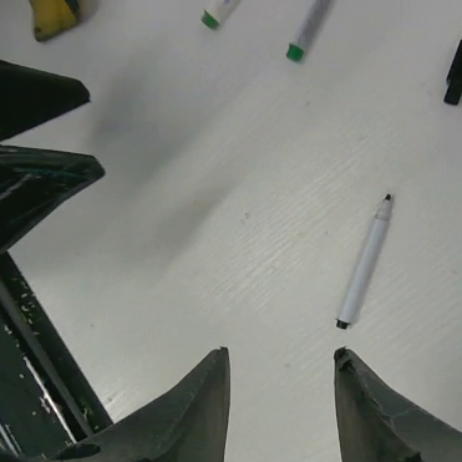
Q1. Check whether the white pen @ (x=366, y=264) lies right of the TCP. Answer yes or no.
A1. yes

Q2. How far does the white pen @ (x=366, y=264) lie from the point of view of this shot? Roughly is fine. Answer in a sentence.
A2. The white pen @ (x=366, y=264) sits about 12 in away.

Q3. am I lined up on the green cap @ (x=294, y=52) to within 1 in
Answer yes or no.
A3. yes

